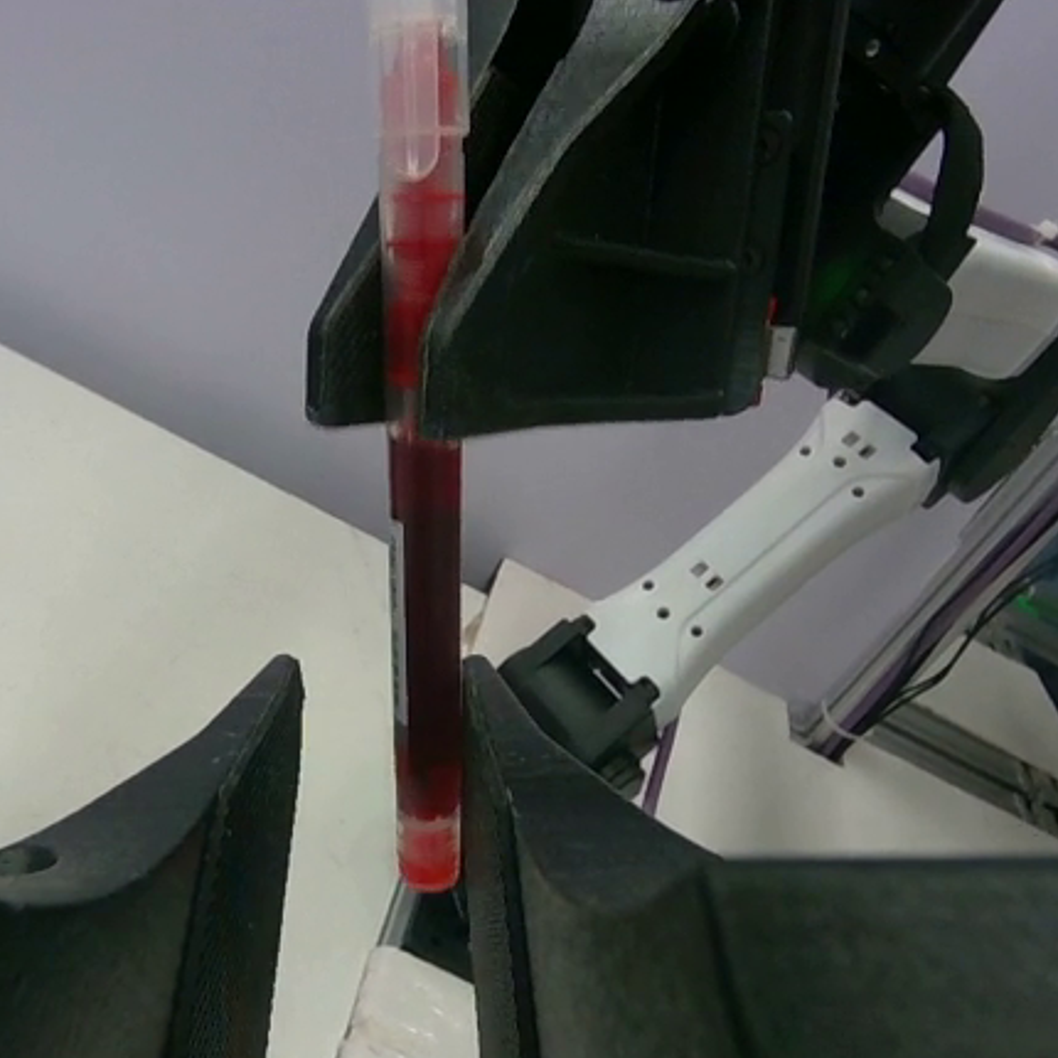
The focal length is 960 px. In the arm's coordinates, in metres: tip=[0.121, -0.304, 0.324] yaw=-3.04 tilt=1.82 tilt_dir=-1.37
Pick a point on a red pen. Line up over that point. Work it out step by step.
Red pen: at (417, 175)
Spot straight below the gripper: (370, 723)
Gap right in the picture ≈ -0.024 m (measured in the arm's xy plane; from this camera angle, the point appears right of the landing spot)
Gap up in the picture ≈ 0.005 m
Picture right, in the arm's axes = (cos(yaw), sin(yaw)) = (cos(-3.04), sin(-3.04)) = (-0.995, -0.101)
Picture up, in the arm's axes = (-sin(yaw), cos(yaw)) = (0.101, -0.995)
Move = gap right × picture right + gap up × picture up = -0.024 × (-0.995, -0.101) + 0.005 × (0.101, -0.995) = (0.024, -0.003) m
Target = tip + move = (0.121, -0.304) + (0.024, -0.003) = (0.145, -0.307) m
Distance to move = √(0.024² + (-0.003)²) = 0.024 m
Lined up before the move (within 0.02 m)? 0.024 ≥ 0.02, so no
